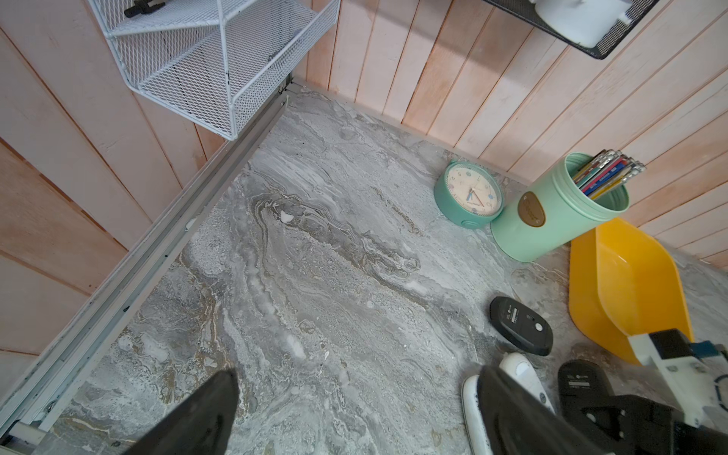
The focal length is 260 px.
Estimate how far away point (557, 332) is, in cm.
41.3
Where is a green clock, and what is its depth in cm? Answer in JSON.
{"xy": [468, 198], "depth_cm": 45.7}
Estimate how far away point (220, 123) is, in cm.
28.0
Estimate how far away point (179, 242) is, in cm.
34.5
